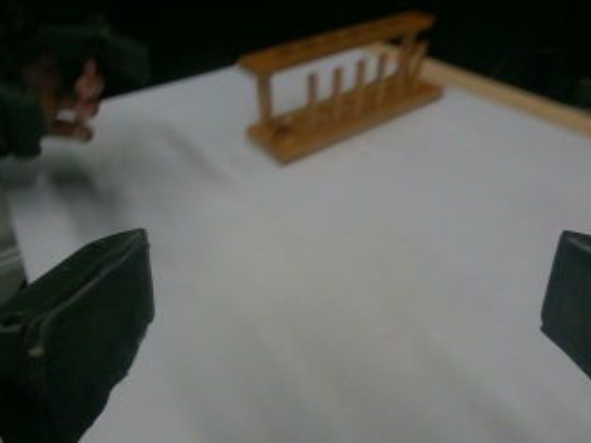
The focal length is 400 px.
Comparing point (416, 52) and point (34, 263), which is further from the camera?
point (416, 52)

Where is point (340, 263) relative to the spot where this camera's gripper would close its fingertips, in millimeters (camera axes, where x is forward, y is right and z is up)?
(178, 21, -22)

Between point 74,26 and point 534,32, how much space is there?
155.5 centimetres

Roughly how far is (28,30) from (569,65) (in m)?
1.782

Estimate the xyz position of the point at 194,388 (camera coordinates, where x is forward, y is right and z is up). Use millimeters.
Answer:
(223, -56, -93)

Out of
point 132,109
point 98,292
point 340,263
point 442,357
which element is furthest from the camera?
point 132,109

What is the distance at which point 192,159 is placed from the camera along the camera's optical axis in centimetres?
40.0

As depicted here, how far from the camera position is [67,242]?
0.316 meters

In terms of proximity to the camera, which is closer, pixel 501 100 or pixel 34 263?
pixel 34 263

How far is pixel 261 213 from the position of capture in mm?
335

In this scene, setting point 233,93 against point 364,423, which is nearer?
point 364,423

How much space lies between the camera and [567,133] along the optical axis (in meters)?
0.416

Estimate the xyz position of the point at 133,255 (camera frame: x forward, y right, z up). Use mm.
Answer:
(79, -31, -7)

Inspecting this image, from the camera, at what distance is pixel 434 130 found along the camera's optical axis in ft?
1.411

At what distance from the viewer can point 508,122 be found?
439mm

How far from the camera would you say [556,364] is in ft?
0.734

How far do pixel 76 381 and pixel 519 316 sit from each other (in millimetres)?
259

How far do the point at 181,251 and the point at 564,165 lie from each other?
355mm

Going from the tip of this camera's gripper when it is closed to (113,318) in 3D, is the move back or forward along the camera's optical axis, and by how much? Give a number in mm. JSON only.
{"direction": "back", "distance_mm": 40}

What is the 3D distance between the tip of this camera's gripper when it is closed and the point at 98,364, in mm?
65

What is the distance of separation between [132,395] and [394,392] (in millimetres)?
144

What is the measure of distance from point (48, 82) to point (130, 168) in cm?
10.4

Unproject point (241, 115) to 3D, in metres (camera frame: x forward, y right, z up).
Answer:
(0.471, -0.063, 0.124)

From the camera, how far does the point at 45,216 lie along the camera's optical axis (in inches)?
13.40

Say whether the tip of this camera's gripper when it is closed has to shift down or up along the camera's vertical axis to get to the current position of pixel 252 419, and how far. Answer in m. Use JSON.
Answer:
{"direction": "down", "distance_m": 0.095}

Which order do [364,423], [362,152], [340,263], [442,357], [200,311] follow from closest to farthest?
[364,423] → [442,357] → [200,311] → [340,263] → [362,152]

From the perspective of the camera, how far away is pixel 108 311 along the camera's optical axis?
0.070 m
